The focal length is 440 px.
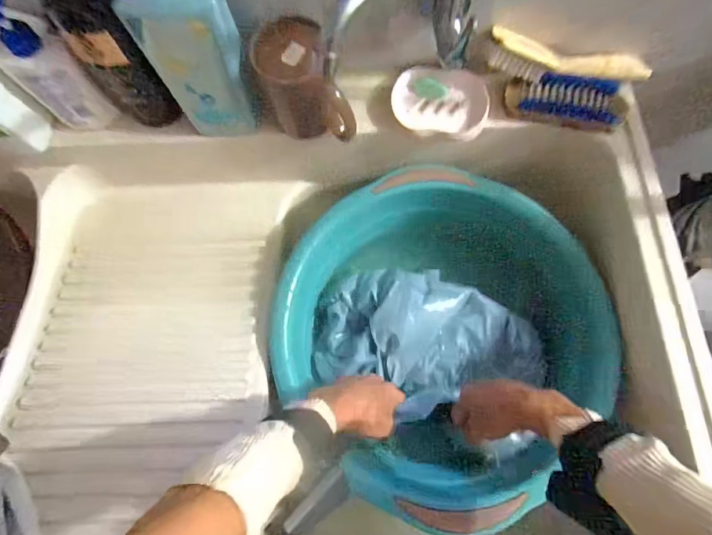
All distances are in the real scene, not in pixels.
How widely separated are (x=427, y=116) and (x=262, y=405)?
0.383 m

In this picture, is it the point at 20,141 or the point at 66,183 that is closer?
the point at 20,141

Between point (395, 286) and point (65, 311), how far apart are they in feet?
1.389

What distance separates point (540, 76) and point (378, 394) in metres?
0.400

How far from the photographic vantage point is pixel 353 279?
59.6 cm

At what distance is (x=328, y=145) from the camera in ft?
1.964

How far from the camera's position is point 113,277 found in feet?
2.024

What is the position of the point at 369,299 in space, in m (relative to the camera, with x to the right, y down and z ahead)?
(0.017, 0.040, 0.565)

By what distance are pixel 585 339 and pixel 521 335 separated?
0.072 metres

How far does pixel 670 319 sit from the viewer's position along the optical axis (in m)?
0.447

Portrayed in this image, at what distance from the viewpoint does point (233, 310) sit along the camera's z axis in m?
0.641

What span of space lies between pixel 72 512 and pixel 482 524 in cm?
41.5

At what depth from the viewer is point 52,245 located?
22.52 inches

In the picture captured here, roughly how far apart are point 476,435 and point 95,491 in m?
0.405

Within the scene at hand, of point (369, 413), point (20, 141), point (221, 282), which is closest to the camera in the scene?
point (369, 413)

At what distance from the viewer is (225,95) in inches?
18.10

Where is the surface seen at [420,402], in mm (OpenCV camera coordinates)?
(82, 171, 577)

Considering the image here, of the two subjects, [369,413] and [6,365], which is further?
[6,365]

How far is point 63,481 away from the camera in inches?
18.46

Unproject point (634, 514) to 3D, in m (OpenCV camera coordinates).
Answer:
(0.193, 0.171, 0.317)

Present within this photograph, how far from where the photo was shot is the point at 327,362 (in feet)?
1.841

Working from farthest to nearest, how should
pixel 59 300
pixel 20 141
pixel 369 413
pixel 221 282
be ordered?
pixel 221 282 > pixel 59 300 > pixel 20 141 > pixel 369 413

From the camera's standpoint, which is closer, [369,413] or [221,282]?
[369,413]
